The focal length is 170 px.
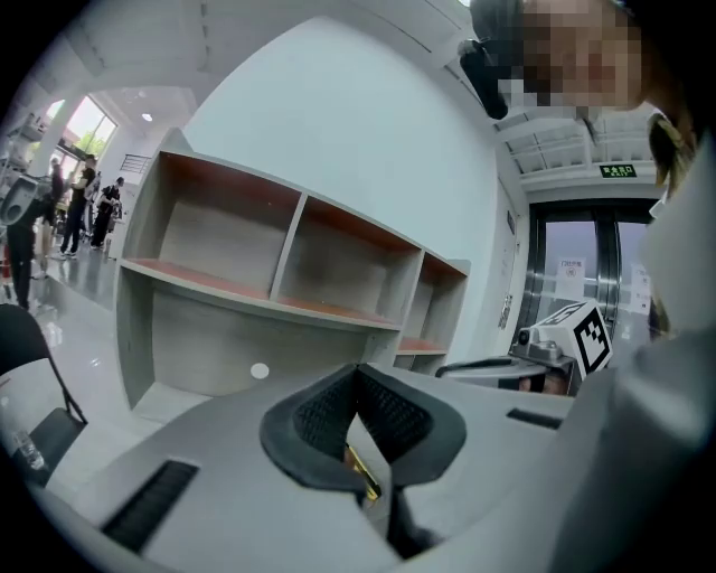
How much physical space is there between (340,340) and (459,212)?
0.758 metres

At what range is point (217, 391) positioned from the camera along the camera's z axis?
34.1 centimetres

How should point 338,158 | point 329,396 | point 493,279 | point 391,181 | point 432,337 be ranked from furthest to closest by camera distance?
point 493,279 → point 432,337 → point 391,181 → point 338,158 → point 329,396

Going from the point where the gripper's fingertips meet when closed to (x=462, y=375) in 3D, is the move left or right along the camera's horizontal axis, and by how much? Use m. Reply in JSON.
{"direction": "right", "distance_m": 0.091}

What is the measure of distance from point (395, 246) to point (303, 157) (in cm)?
35.2

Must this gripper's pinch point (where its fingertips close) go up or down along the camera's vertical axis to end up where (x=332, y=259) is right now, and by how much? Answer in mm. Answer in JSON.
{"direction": "up", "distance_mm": 122}

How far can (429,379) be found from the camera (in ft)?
0.246

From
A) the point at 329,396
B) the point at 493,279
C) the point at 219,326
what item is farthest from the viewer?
the point at 493,279

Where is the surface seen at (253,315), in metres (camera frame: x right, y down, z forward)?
(-0.253, 0.077, 0.375)

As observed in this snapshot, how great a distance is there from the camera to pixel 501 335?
1.348 m

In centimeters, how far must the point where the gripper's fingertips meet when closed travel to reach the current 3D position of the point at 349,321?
23.5

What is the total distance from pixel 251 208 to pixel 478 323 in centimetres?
130.6

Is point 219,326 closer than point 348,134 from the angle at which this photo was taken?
Yes

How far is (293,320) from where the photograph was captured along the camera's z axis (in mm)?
407

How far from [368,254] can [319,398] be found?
45.8 centimetres

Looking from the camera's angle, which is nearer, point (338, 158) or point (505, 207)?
point (338, 158)

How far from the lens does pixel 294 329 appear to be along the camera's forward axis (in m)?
0.426

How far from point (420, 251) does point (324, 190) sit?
0.982 ft

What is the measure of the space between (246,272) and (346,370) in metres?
0.377

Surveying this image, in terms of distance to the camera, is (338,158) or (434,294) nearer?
(338,158)

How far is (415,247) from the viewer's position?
16.47 inches

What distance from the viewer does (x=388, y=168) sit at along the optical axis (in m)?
0.493

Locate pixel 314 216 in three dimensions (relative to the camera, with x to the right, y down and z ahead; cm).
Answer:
(-10.0, -16.5, 38.8)

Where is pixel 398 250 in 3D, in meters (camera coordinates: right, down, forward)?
(0.125, -0.100, 0.483)

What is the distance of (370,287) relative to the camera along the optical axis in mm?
514

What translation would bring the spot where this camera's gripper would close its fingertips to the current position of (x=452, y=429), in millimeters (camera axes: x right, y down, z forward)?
(23, -7, -70)

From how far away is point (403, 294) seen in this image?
0.434 m
